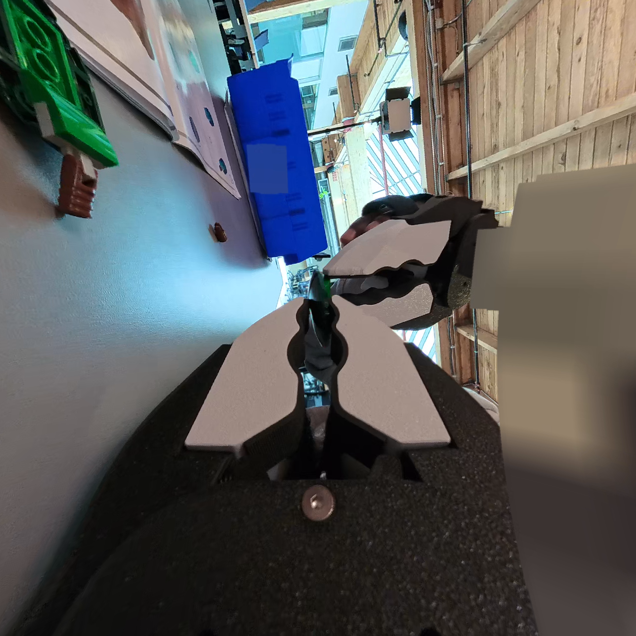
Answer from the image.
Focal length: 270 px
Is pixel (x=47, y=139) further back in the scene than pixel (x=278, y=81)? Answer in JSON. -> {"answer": false}
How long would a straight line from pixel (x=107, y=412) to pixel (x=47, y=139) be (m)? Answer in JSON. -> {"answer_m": 0.071}
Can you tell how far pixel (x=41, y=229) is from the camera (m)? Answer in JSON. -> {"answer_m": 0.066}
